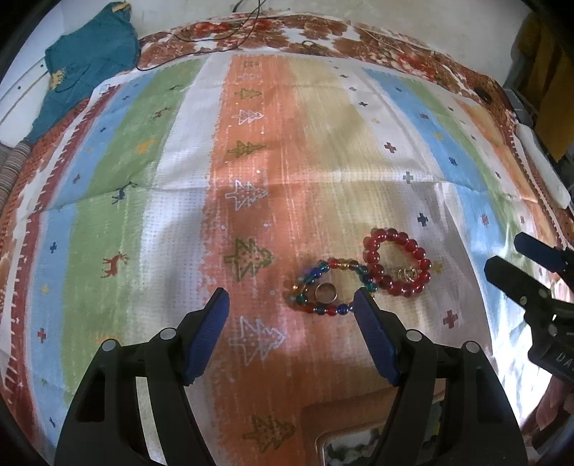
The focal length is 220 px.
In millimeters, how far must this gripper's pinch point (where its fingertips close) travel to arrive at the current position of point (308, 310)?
51

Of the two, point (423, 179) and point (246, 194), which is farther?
point (423, 179)

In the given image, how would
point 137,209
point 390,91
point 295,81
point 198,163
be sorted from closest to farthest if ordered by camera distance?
point 137,209 → point 198,163 → point 295,81 → point 390,91

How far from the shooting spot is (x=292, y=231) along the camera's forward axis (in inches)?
7.96

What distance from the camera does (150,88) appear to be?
0.30m

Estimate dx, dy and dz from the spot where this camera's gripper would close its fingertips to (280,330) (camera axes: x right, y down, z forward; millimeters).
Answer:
(-8, 39, 31)

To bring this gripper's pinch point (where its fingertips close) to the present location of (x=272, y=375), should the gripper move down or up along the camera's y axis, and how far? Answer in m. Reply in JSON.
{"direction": "down", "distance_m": 0.071}

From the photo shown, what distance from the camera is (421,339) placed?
0.07 meters

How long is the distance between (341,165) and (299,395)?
234 mm

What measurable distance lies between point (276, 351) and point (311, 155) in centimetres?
20.5

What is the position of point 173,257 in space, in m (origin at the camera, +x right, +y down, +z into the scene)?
(-0.104, 0.019, 0.175)

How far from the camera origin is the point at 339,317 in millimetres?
173

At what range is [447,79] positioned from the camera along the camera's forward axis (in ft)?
1.60

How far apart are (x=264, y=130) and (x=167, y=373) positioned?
272 mm

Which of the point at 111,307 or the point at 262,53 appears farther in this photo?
the point at 262,53

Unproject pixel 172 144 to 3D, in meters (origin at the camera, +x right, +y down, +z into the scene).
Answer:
(-0.149, -0.116, 0.232)

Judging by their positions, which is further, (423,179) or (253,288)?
(423,179)

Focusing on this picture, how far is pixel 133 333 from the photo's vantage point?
139mm

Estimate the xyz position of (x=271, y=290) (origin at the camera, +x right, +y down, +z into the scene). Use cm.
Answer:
(-1.6, 4.4, 17.6)

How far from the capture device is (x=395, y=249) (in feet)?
0.67

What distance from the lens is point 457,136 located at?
334mm

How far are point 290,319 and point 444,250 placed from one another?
0.611ft

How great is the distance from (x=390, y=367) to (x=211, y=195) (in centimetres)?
20.4

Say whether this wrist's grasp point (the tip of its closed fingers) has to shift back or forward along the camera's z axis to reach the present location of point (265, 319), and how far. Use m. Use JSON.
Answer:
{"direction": "forward", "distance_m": 0.033}

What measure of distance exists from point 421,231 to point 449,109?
18.58 inches

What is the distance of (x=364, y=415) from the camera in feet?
0.43

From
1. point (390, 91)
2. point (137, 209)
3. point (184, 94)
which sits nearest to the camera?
point (137, 209)
